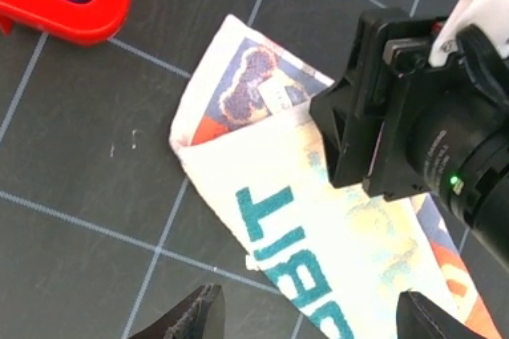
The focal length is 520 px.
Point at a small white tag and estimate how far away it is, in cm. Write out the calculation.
Position in the image: (271, 89)
Opposite edges: (267, 80), (282, 111)
Size in the image = √((282 - 267)² + (111 - 80)²) = 34 px
Physical size ≈ 2.2 cm
Depth = focal length · physical size / size in the image = 520 · 2.2 / 34 = 33.6 cm
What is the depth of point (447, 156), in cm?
23.5
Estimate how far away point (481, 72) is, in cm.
23.5
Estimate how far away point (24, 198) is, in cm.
29.6
